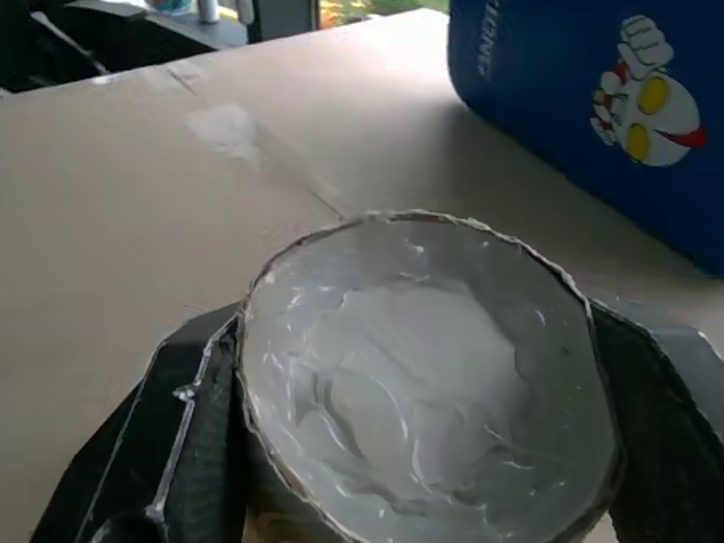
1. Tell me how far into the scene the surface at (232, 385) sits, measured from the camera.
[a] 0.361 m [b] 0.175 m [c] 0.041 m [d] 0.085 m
d
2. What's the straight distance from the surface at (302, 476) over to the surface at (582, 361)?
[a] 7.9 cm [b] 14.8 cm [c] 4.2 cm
c
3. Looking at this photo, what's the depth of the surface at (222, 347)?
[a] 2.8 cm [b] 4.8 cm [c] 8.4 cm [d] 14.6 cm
c
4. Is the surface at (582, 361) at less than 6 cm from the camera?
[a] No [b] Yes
a
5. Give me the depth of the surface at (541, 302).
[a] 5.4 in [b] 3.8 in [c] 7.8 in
b
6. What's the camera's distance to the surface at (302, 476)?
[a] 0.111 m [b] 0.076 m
b
